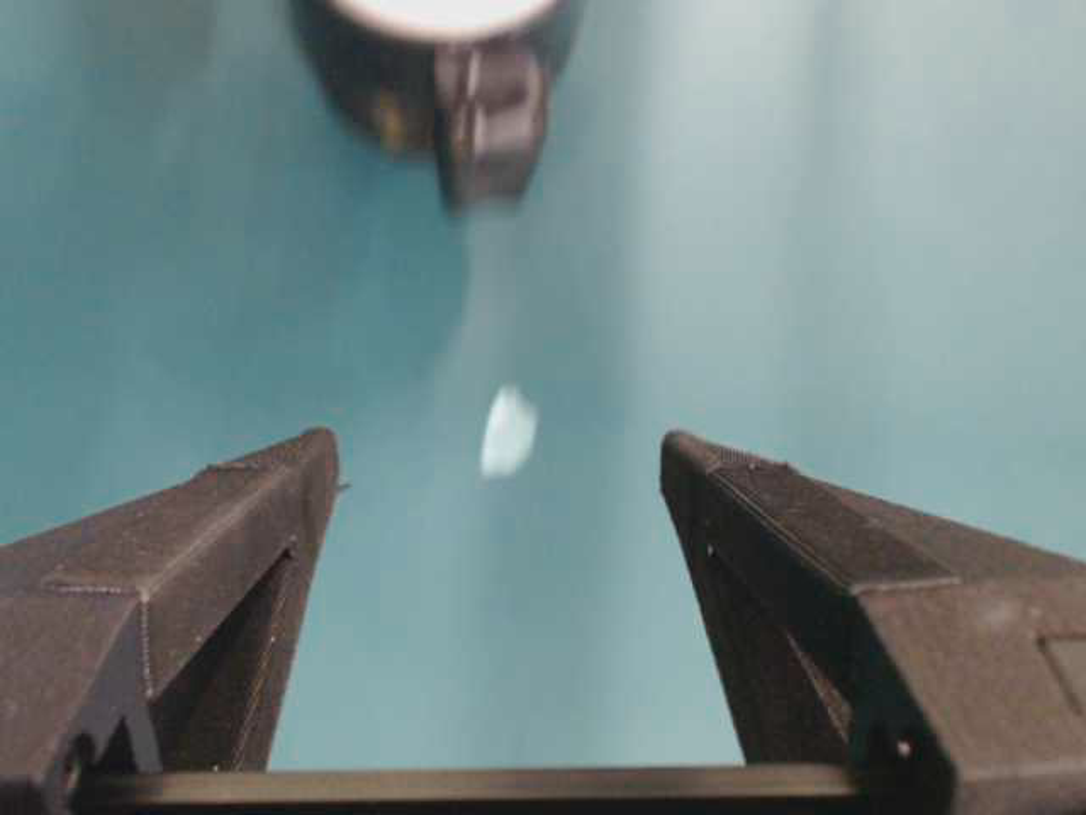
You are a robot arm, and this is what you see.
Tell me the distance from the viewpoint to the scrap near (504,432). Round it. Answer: 27 centimetres
